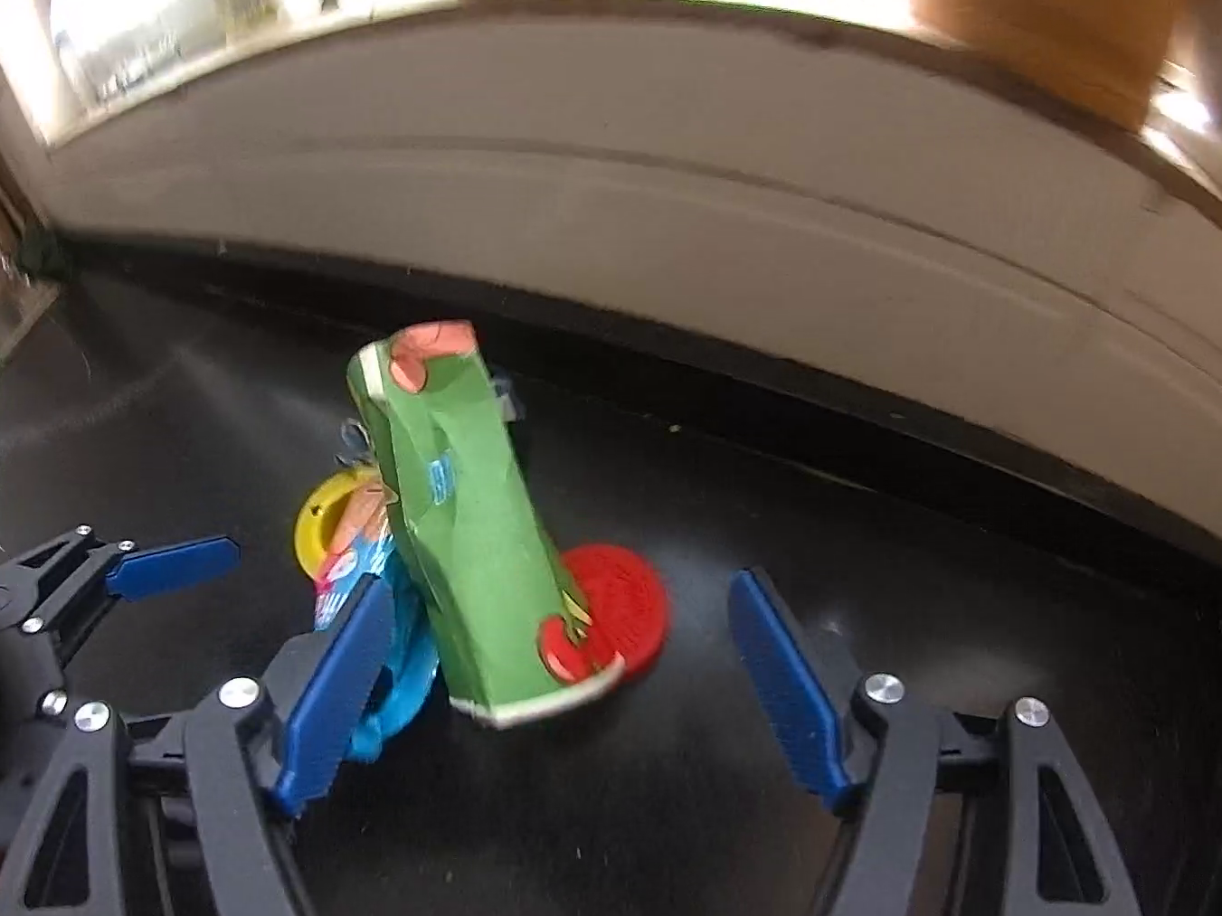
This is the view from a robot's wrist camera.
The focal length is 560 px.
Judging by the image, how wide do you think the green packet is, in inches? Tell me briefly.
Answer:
Something like 1.6in.
